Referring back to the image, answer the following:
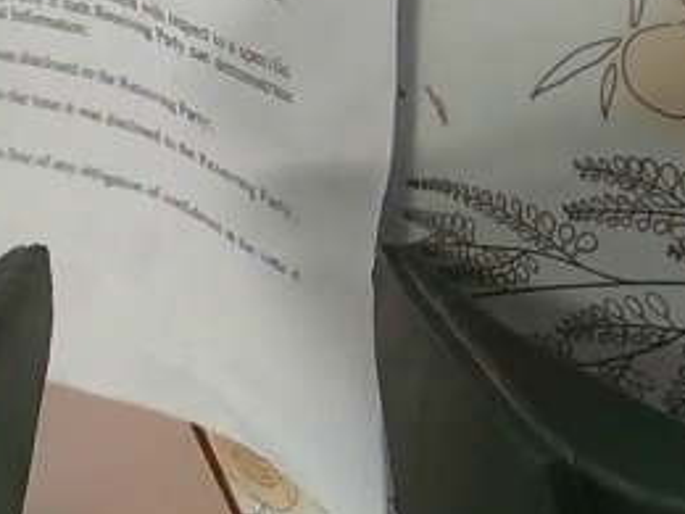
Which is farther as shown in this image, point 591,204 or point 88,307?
point 88,307

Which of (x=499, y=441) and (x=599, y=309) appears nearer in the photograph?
(x=499, y=441)

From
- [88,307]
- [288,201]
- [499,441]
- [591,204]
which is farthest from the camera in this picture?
[88,307]

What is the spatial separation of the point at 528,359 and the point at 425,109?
44 millimetres

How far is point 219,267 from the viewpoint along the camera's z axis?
0.20m

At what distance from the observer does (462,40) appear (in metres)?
0.13

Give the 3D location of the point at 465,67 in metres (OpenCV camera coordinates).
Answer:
(0.015, -0.024, 0.129)

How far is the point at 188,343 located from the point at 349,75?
0.09 metres

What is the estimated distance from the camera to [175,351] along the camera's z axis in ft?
0.71

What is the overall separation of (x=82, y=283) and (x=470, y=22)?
12.6cm

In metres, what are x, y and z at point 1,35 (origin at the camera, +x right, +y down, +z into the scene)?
(-0.068, -0.044, 0.198)

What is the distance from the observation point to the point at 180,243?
200 millimetres

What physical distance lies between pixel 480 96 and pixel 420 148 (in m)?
0.01

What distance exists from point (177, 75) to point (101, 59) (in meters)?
0.02

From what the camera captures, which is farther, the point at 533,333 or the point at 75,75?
the point at 75,75

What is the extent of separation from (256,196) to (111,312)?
0.06 meters

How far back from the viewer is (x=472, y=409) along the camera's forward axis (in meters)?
0.09

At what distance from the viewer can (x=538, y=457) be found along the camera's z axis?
0.08m

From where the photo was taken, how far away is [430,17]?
12.8 cm

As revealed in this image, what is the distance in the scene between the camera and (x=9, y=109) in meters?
0.21

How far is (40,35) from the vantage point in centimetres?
19.3

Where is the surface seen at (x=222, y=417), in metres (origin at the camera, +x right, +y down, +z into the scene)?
(-0.025, 0.033, 0.217)

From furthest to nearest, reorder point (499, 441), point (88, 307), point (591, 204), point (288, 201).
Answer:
point (88, 307) → point (288, 201) → point (591, 204) → point (499, 441)
